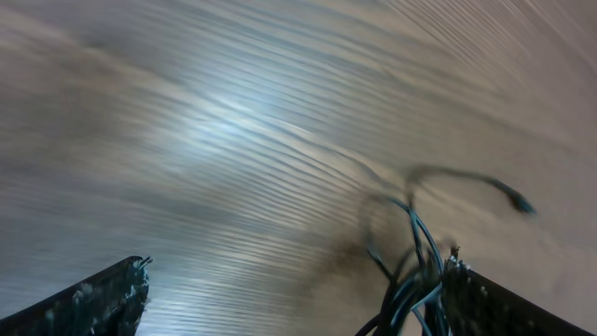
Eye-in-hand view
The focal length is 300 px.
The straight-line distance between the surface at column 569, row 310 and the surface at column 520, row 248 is 18.6 centimetres.
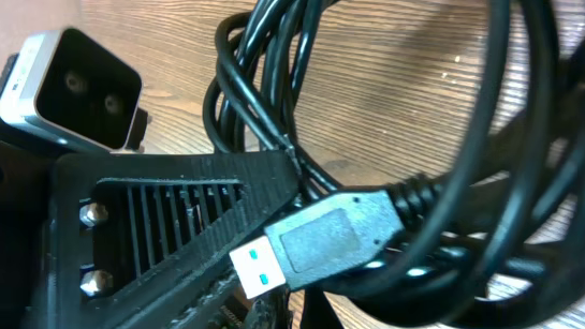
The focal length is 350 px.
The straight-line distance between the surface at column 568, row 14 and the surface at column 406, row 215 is 14.9 centimetres.
